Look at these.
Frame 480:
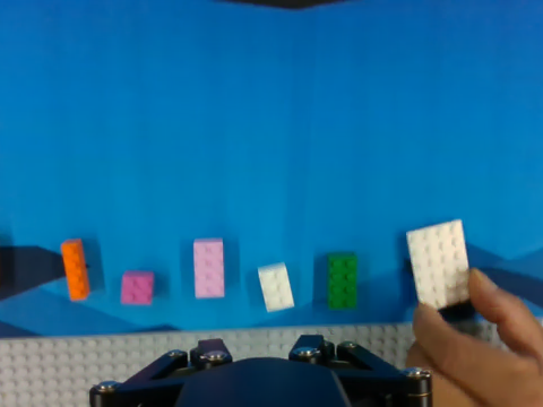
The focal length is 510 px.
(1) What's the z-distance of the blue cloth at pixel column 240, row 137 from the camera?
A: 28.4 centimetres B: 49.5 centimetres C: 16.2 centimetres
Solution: A
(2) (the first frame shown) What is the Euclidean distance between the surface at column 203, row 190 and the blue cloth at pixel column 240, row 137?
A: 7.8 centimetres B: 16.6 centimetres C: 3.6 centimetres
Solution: C
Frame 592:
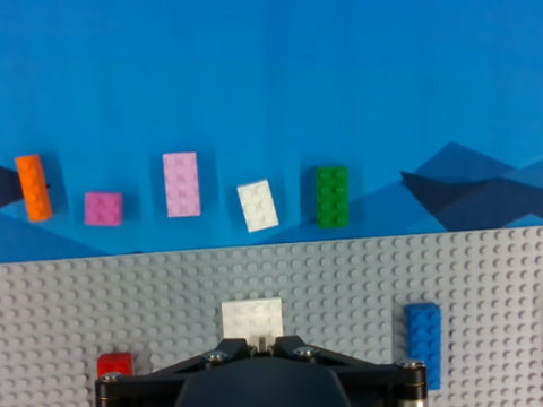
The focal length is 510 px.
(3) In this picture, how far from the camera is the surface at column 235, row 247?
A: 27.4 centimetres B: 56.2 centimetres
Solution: A
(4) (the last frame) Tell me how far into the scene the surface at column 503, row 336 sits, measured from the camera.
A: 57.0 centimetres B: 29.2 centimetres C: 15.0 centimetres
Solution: B
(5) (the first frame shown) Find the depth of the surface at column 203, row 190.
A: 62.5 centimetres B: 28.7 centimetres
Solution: B
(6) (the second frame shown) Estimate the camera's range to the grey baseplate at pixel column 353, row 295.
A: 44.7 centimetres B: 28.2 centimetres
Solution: B
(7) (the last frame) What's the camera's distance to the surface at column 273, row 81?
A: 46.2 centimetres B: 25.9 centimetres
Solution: B
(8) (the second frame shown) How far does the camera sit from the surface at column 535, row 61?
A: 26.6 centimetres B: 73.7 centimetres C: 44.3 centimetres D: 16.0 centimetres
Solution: A
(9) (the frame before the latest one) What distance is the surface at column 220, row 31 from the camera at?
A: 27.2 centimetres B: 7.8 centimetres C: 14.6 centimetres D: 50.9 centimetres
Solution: A
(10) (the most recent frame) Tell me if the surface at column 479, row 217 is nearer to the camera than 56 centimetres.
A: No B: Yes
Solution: B
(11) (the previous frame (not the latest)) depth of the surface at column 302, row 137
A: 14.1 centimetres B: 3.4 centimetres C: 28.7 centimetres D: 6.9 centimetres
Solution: C
